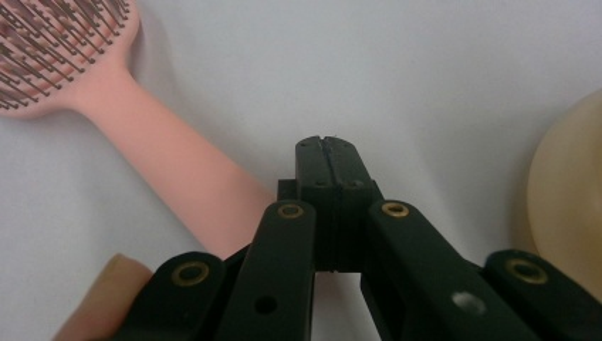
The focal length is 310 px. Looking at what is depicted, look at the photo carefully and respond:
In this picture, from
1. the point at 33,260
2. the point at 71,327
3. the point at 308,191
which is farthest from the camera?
the point at 33,260

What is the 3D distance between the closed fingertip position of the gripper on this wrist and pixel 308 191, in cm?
3.2

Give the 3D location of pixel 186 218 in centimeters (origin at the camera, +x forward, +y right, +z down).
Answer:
(10.8, -4.0, 1.7)

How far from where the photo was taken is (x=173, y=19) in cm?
14.1

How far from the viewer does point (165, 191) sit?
0.367 ft

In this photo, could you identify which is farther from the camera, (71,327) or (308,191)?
(308,191)

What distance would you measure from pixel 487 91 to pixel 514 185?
43 mm

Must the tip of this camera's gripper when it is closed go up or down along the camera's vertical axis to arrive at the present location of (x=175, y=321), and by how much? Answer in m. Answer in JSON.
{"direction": "down", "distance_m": 0.017}

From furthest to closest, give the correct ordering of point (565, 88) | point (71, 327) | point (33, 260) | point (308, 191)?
point (565, 88) > point (33, 260) > point (308, 191) > point (71, 327)

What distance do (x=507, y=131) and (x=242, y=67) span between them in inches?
4.69

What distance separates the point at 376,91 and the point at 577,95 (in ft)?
0.296

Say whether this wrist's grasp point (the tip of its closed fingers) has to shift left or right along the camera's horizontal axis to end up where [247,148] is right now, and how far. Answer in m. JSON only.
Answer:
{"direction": "left", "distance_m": 0.031}

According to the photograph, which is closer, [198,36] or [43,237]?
[43,237]

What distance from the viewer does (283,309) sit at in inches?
1.90

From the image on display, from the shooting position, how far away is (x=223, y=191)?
3.81 inches

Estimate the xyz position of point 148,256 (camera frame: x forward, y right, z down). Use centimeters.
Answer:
(11.7, -5.8, 3.3)

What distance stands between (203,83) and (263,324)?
11.4 cm

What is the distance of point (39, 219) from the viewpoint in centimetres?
11.9

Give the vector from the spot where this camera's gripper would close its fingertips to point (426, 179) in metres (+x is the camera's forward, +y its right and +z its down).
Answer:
(0.015, 0.043, -0.003)

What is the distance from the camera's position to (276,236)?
65 mm

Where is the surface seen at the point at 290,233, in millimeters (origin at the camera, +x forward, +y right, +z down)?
(66, -2, 14)

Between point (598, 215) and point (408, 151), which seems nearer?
point (598, 215)

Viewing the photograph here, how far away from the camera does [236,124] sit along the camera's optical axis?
5.14 inches

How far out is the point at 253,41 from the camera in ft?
0.458

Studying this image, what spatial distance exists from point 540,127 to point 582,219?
0.054 metres

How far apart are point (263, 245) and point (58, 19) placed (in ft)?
0.410

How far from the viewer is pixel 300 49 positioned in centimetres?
13.9
